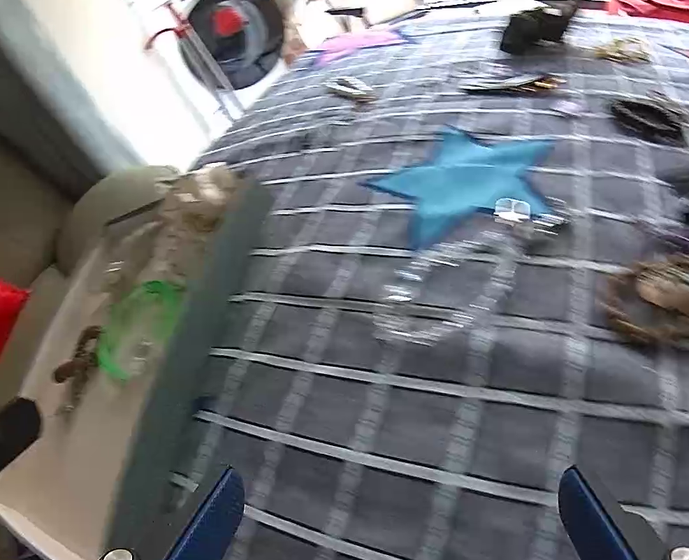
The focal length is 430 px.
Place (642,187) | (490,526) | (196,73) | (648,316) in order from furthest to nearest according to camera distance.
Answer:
(196,73), (642,187), (648,316), (490,526)

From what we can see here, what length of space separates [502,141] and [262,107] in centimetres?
33.2

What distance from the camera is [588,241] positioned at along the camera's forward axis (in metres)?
0.198

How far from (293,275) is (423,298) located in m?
0.088

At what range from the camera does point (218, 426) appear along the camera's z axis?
21.5 centimetres

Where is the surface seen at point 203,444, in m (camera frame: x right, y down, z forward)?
(-0.078, 0.085, 0.211)

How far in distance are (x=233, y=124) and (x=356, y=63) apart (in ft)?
0.546

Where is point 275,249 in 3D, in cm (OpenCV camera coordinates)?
(-4.7, -2.1, 29.1)

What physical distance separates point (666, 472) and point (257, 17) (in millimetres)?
2009

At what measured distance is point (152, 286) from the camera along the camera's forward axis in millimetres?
306

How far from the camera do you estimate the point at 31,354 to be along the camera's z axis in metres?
0.579

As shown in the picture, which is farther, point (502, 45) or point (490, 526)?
point (502, 45)

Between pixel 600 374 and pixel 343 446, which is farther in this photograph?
pixel 343 446

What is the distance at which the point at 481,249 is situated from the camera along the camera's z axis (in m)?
0.221

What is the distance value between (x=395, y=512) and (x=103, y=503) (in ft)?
0.621

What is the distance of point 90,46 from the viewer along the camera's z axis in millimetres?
856

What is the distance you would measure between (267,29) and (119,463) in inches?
75.25

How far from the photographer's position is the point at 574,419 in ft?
0.480

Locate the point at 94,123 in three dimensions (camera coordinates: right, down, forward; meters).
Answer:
(-0.603, -0.398, 0.861)

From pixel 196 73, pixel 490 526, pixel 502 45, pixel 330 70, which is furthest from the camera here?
pixel 196 73

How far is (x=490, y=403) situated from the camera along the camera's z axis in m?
0.165

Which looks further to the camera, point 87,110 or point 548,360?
point 87,110

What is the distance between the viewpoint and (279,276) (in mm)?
270
